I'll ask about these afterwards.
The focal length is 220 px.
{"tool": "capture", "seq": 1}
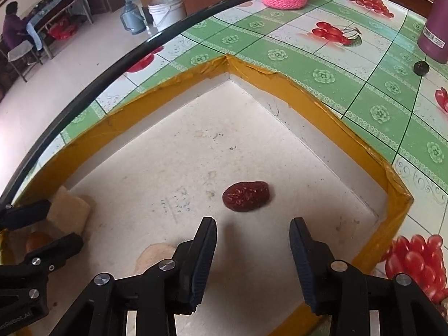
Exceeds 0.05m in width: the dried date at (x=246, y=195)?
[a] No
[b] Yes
[a]
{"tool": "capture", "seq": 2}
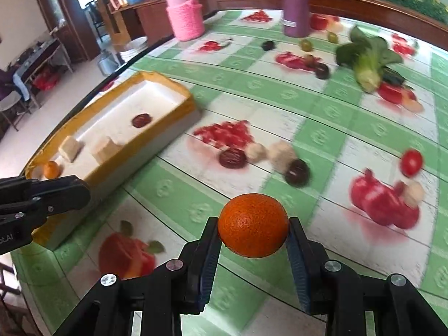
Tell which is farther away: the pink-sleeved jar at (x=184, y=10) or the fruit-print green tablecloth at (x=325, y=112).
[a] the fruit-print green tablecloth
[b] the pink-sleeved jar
[b]
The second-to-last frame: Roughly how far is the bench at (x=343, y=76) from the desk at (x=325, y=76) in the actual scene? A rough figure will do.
0.02m
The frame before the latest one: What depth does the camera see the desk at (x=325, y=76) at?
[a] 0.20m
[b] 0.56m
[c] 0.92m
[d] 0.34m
[a]
